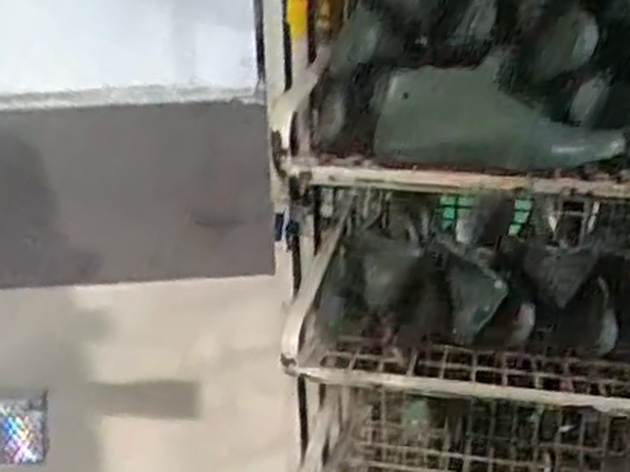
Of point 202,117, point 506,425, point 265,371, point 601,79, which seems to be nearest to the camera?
point 601,79

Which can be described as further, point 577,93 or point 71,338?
point 71,338

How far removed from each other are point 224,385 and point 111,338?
0.148 m

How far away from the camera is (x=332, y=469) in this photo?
3.587ft

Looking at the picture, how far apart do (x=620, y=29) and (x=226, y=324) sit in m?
0.509

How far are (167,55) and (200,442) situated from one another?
55.7cm

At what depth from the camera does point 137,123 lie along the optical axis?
0.903 meters

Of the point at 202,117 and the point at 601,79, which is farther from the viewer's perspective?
the point at 202,117

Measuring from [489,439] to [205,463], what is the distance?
0.415 metres

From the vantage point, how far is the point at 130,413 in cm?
100.7

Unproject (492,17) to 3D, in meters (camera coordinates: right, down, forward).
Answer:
(0.163, -0.201, 0.786)

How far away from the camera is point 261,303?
3.135ft

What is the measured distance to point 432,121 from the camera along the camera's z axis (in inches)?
31.47

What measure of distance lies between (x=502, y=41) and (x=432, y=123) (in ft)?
0.323

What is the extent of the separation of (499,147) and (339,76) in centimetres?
17.2

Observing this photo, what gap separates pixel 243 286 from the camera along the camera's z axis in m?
0.946

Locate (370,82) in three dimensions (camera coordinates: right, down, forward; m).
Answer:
(0.055, -0.154, 0.856)

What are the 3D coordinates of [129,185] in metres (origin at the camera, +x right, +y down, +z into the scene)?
(-0.216, -0.059, 0.989)

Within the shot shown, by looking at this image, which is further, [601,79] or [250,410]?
[250,410]

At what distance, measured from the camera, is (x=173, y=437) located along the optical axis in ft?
3.385

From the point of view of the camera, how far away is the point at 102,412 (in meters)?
0.999

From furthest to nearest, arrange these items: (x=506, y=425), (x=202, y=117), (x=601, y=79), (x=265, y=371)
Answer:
(x=506, y=425) > (x=265, y=371) > (x=202, y=117) > (x=601, y=79)

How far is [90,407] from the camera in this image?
994mm
